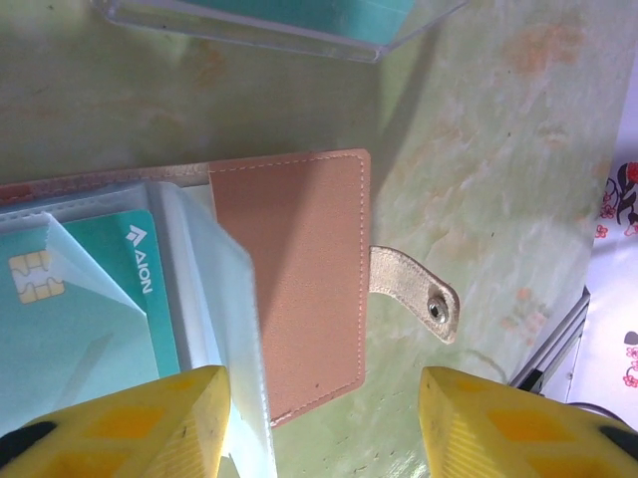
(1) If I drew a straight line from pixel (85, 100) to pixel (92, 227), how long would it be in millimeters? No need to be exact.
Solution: 32 mm
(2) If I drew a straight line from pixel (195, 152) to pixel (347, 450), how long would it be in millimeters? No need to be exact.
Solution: 184 mm
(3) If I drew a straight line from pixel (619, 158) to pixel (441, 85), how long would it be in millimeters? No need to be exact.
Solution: 495 mm
